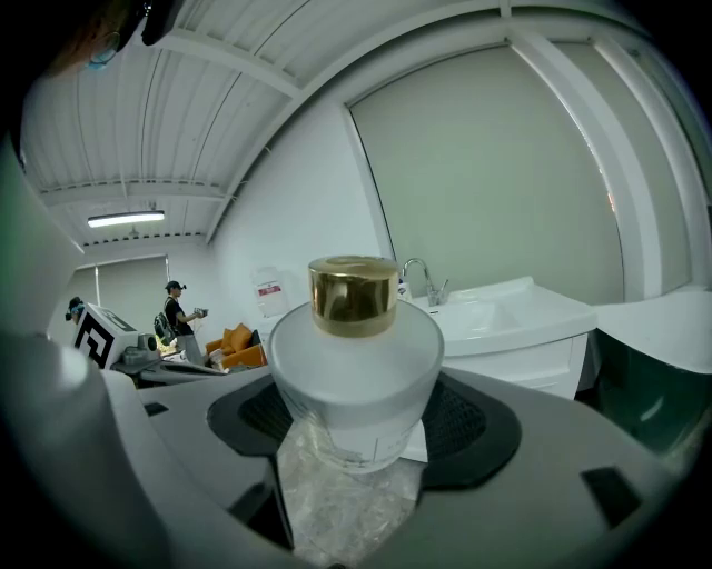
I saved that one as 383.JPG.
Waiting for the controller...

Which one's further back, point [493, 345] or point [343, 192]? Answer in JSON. {"value": "point [343, 192]"}
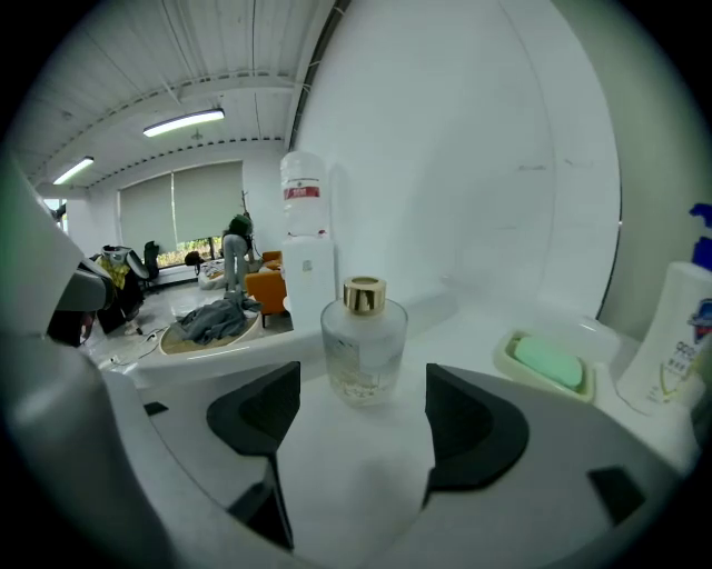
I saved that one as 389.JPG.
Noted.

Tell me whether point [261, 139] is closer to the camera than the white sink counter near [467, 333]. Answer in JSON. {"value": false}
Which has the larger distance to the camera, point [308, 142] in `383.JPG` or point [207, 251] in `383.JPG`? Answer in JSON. {"value": "point [207, 251] in `383.JPG`"}
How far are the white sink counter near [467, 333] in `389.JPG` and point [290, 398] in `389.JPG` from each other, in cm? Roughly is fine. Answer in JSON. {"value_cm": 24}
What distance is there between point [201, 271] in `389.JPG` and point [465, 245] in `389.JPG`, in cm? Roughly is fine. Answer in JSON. {"value_cm": 403}
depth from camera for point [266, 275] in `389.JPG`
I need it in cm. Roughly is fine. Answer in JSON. {"value_cm": 147}
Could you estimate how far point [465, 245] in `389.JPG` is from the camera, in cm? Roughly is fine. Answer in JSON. {"value_cm": 29}
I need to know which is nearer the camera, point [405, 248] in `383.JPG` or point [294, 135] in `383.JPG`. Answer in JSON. {"value": "point [405, 248] in `383.JPG`"}
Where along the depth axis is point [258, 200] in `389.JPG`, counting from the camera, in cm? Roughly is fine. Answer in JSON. {"value_cm": 310}
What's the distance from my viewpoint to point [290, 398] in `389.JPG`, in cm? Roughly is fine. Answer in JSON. {"value_cm": 7}
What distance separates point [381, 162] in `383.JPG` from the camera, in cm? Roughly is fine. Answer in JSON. {"value_cm": 110}
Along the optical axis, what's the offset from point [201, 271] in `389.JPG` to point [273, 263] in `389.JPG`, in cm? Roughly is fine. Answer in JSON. {"value_cm": -35}
